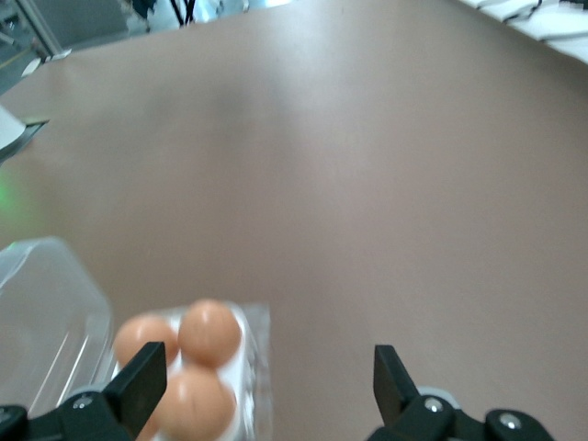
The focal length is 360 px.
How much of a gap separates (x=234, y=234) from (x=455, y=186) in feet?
0.77

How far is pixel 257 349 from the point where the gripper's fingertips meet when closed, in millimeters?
115

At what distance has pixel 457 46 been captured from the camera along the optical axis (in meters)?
0.64

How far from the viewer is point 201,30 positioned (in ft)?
3.48

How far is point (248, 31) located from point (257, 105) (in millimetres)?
481

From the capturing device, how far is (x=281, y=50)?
789 millimetres

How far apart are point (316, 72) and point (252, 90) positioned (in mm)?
125

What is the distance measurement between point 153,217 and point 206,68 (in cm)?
50.4

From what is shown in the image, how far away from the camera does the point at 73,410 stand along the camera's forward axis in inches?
3.97

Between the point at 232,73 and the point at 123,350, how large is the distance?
0.64m

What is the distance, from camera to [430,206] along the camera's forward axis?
0.35m

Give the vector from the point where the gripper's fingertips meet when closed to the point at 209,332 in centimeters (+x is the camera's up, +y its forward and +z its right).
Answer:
(-1.0, 5.9, -4.4)

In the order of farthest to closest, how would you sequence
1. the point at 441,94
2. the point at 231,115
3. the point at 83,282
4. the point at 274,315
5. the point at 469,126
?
the point at 231,115
the point at 441,94
the point at 469,126
the point at 274,315
the point at 83,282

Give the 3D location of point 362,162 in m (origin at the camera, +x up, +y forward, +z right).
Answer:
(0.072, 0.427, 0.079)

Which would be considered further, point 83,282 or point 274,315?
point 274,315

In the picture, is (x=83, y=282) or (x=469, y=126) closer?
(x=83, y=282)

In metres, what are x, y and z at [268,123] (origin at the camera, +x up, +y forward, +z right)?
(0.151, 0.545, -0.042)

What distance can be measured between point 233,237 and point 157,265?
82mm

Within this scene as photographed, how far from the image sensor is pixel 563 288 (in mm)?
262

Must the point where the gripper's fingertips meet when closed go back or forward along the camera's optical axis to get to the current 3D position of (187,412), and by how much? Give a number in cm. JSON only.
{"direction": "forward", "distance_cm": 2.6}

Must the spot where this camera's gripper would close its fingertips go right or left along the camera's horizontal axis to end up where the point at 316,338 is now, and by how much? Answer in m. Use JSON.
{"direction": "right", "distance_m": 0.026}

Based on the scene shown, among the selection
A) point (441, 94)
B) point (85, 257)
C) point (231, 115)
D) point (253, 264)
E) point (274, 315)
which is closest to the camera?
point (274, 315)

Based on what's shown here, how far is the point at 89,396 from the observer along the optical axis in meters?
0.11

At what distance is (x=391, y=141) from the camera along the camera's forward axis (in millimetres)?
448

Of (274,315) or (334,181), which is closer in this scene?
(274,315)

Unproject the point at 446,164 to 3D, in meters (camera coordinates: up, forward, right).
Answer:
(0.063, 0.394, 0.167)

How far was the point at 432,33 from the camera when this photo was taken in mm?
703
